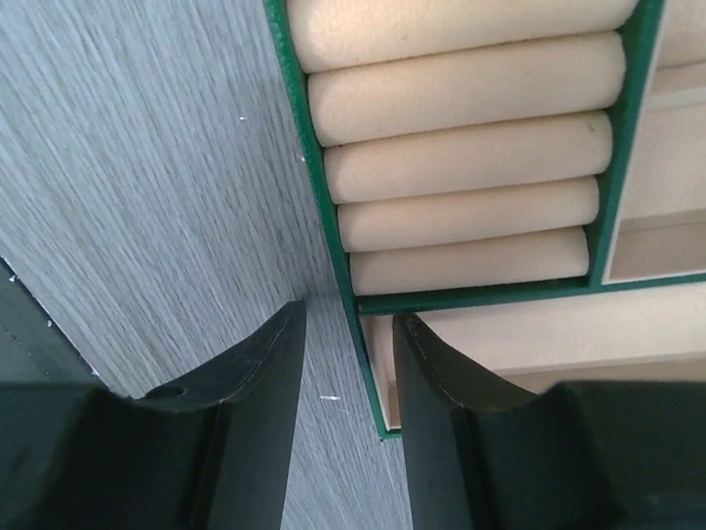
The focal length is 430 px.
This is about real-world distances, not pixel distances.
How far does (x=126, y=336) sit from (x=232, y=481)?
0.121 meters

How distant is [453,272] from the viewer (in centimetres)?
12.0

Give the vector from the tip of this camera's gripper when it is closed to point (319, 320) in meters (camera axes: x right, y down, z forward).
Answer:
(-0.010, 0.002, 0.008)

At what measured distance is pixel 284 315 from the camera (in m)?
0.129

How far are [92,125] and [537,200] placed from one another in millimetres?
117

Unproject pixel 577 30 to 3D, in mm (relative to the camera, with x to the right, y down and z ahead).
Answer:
(45, -48, 87)

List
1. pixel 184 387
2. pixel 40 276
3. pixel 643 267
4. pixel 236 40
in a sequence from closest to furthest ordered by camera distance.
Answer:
pixel 184 387 → pixel 236 40 → pixel 643 267 → pixel 40 276

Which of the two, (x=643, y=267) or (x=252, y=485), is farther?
(x=643, y=267)

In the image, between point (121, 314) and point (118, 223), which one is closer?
point (118, 223)

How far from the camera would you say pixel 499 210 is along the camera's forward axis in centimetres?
10.9

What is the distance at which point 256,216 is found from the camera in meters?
0.130

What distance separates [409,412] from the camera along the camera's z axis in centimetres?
10.2

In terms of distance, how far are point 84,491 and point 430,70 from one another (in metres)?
0.089

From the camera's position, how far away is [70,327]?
16.3cm

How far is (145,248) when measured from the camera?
0.139 meters

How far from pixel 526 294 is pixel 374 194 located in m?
0.054

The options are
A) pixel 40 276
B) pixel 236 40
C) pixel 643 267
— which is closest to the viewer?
pixel 236 40

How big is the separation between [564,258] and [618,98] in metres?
0.042

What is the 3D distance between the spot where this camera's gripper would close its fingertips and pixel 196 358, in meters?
0.068

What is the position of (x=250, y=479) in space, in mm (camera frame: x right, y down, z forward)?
(-18, 38, 75)

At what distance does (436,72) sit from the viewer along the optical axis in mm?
90

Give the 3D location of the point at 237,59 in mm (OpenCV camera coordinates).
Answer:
(-28, -49, 102)

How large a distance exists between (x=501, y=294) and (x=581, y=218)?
0.029 metres

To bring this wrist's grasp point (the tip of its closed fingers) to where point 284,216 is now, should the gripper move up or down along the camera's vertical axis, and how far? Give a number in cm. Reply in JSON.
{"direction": "up", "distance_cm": 3.2}

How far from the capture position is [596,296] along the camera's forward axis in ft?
0.481

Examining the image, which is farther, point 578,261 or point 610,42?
point 578,261

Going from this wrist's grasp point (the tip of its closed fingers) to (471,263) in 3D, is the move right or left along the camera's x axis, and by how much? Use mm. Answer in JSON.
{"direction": "right", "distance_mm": 35}
